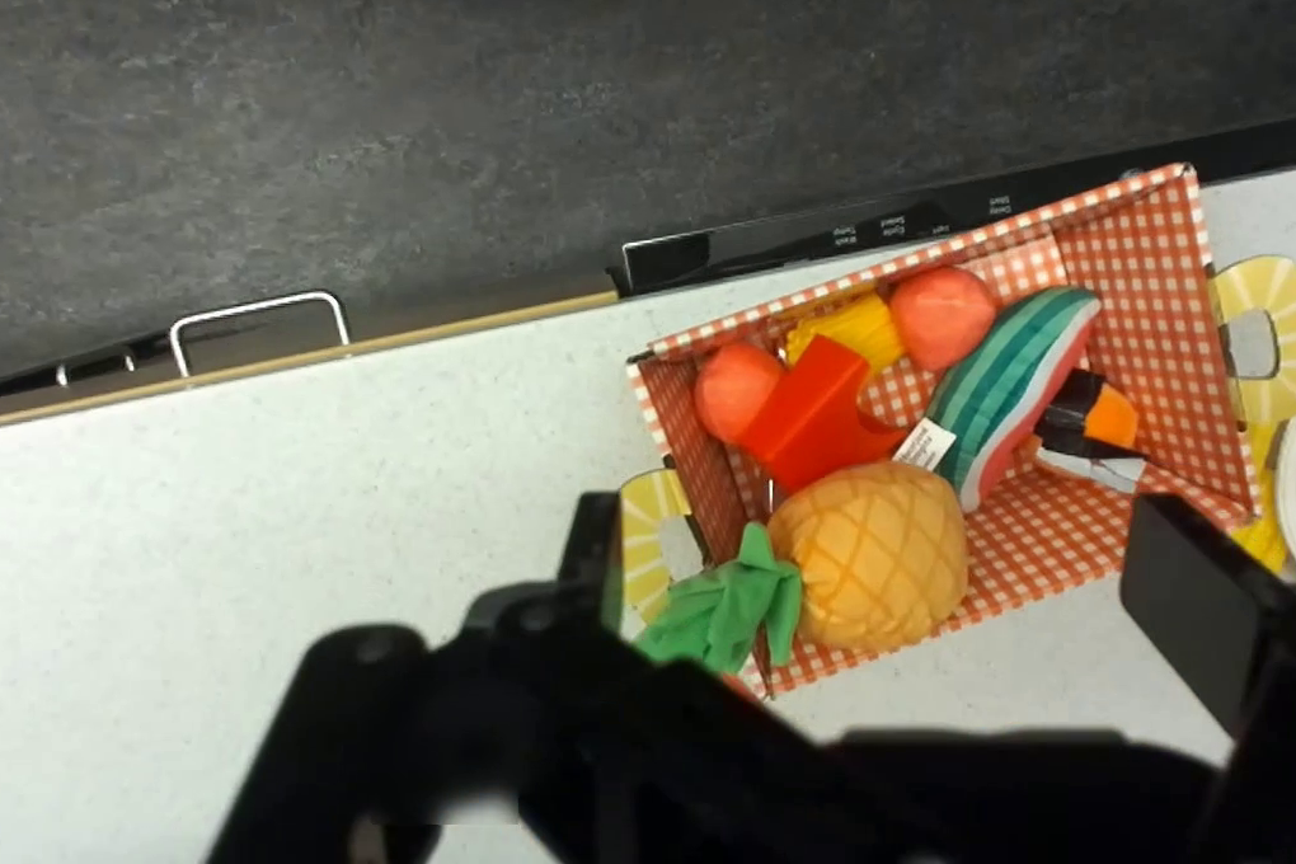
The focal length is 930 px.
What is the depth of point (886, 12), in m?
1.332
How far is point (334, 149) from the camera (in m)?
1.283
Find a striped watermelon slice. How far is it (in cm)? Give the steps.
Pixel: (1006, 386)
Edges: (963, 359), (1041, 410)
Span in the image = √((1041 − 963)² + (410 − 359)²) = 93 px
Physical span ≈ 4.6 cm
Depth = focal length × physical span ÷ span in the image = 930 × 4.6 ÷ 93 = 46.0 cm
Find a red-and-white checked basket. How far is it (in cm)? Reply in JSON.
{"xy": [1158, 291], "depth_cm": 45.3}
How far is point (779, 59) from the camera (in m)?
1.328
